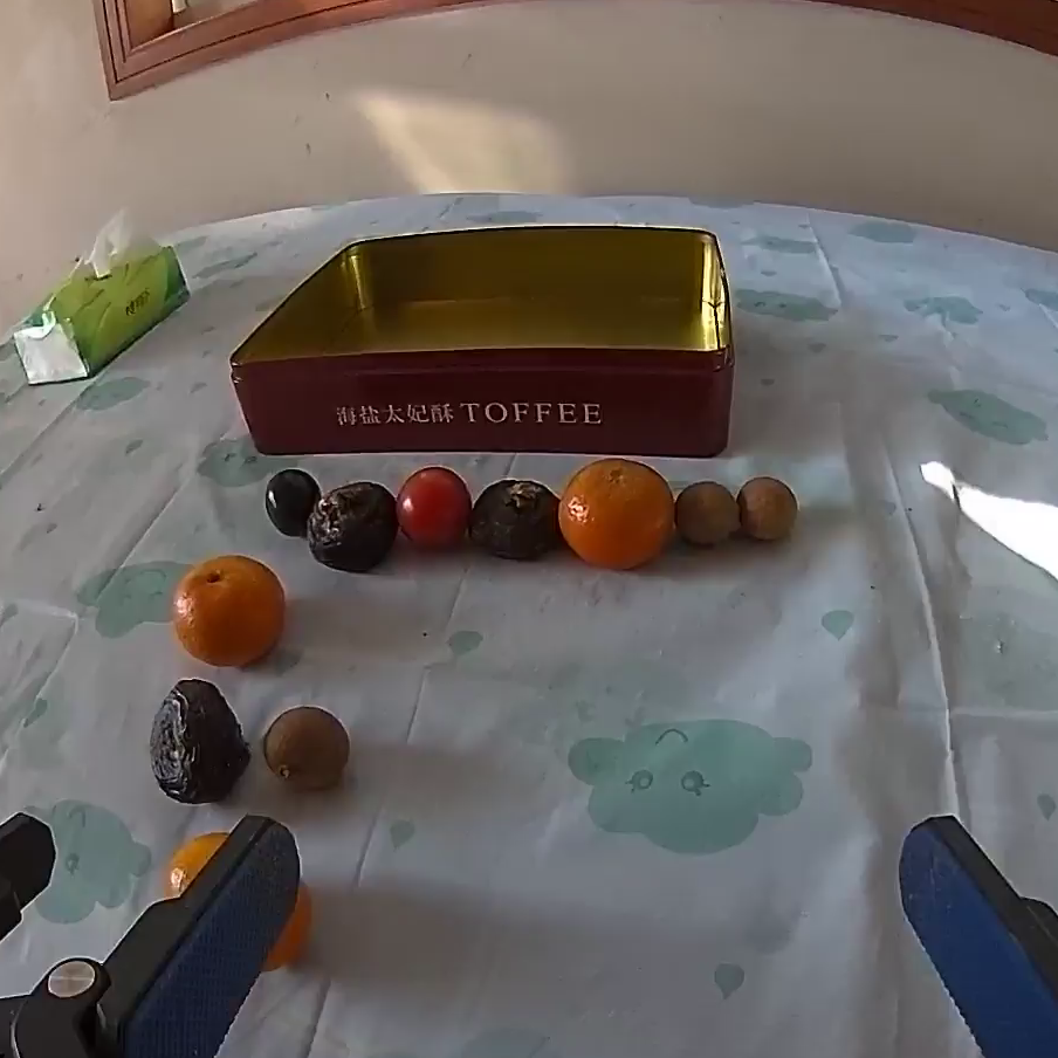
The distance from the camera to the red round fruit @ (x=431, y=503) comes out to 25.7 centimeters.
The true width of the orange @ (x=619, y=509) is 4.0 centimeters.
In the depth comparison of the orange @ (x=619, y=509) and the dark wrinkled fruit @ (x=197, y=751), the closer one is the dark wrinkled fruit.
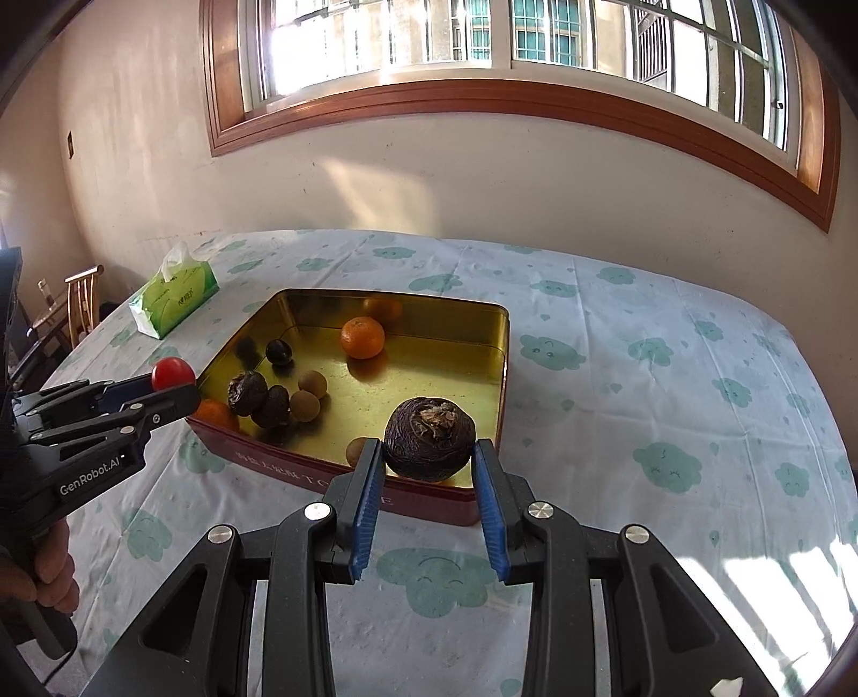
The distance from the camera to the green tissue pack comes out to 37.8 centimeters.
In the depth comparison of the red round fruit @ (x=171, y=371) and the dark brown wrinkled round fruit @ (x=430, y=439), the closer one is the dark brown wrinkled round fruit.
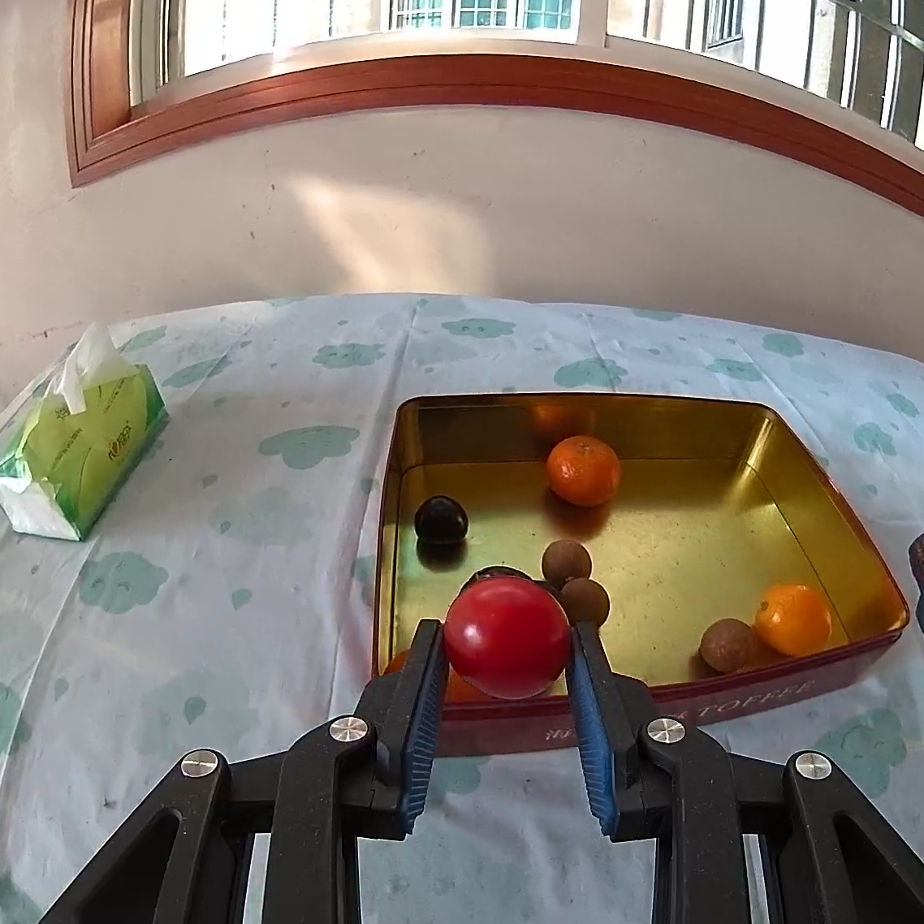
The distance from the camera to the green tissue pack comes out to 23.8 centimeters.
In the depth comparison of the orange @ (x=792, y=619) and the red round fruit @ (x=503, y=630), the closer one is the red round fruit.
